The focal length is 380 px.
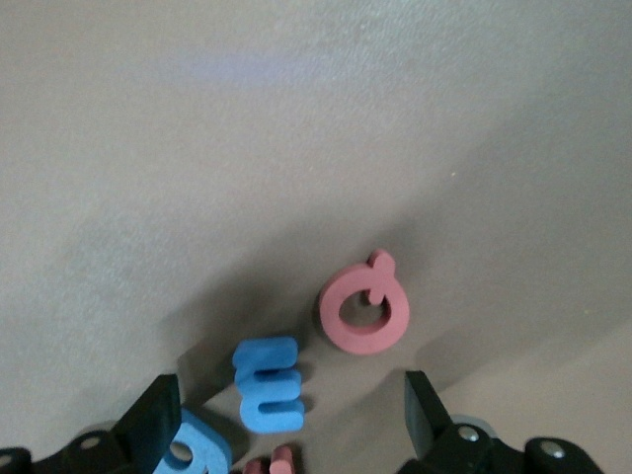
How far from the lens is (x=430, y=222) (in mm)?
138

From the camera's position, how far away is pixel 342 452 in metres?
0.16

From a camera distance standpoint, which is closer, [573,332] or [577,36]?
[577,36]

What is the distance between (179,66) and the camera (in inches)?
4.93

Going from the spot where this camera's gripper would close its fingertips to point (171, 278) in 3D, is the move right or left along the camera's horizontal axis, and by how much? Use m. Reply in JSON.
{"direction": "left", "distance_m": 0.043}

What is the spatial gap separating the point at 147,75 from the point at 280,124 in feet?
0.15

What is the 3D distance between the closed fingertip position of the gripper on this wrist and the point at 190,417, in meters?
0.04

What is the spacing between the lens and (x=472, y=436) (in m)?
0.10

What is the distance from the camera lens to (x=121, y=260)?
13.8cm

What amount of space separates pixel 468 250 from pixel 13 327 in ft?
0.57

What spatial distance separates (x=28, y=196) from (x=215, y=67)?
0.08m

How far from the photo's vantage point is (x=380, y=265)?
0.437 feet

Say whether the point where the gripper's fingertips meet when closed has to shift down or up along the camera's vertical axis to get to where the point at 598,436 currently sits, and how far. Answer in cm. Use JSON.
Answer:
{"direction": "down", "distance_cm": 2.3}

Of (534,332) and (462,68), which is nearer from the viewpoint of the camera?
(462,68)

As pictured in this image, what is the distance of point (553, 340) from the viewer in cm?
14.9

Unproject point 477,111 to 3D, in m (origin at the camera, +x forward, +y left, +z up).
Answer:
(0.130, -0.055, 0.044)

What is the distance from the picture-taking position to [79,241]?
13.7 cm

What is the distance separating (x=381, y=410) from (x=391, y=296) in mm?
52

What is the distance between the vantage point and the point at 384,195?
13.5 cm

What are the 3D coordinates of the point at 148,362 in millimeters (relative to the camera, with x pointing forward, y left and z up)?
(147, 66, -48)

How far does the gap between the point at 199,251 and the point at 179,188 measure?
24mm

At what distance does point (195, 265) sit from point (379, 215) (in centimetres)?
6.9

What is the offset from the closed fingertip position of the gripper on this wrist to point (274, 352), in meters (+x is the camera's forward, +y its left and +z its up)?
(-0.024, 0.005, 0.018)

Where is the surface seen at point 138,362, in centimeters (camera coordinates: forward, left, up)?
(14.7, 7.0, -4.8)
